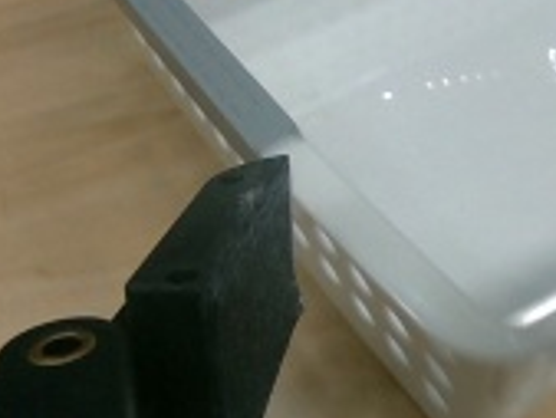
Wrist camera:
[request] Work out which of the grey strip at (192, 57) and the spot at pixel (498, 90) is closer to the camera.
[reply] The grey strip at (192, 57) is closer.
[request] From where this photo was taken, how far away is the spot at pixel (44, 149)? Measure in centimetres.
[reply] The depth is 26.5 cm.
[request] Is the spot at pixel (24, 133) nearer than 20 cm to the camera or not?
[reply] No
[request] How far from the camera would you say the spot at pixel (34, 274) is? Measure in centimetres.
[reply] Depth: 23.5 cm.
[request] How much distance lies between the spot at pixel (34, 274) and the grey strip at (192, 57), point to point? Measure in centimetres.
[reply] Roughly 9.6 cm.
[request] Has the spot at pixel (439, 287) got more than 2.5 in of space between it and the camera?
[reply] Yes
